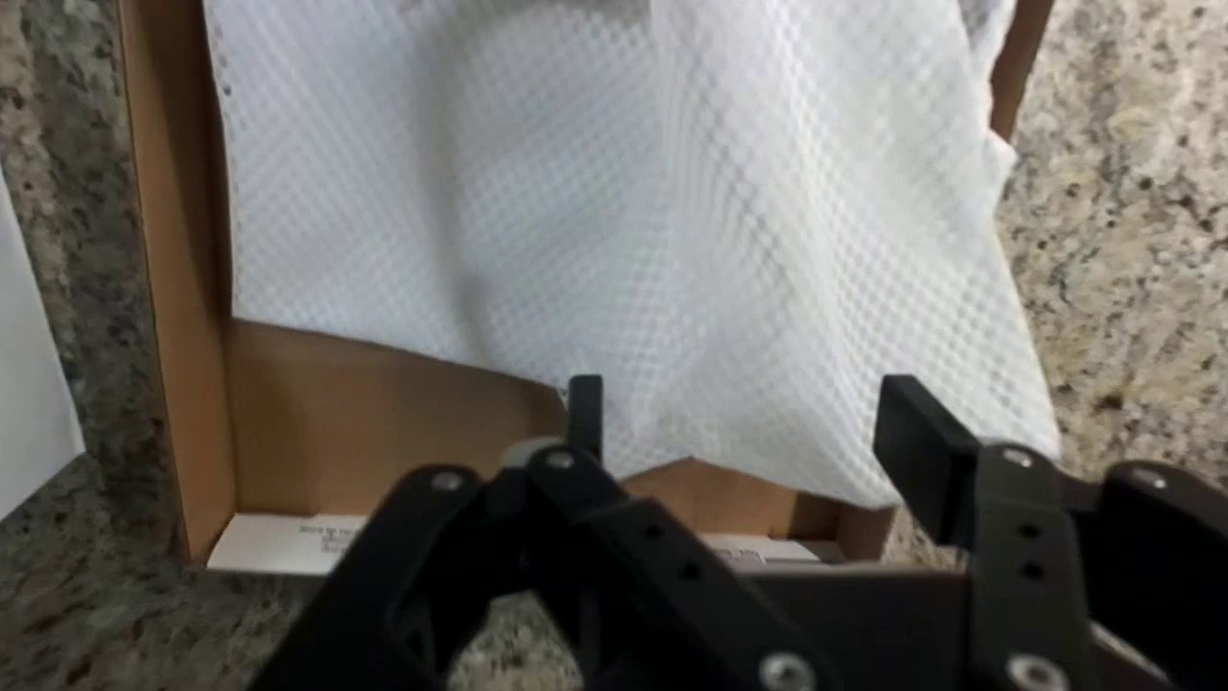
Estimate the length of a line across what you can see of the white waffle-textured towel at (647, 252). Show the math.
Physical span ≈ 30.7 cm
Opposite edges: (232, 252), (1001, 252)
Span in the image = 1001 - 232 = 769 px
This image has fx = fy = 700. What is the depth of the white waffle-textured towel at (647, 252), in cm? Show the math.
Depth = focal length × physical span / span in the image = 700 × 30.7 / 769 = 27.9 cm
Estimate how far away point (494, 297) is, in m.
0.30
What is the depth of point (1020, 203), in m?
0.34
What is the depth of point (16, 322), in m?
0.29
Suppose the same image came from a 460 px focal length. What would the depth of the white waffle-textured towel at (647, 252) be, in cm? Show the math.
Depth = focal length × physical span / span in the image = 460 × 30.7 / 769 = 18.4 cm
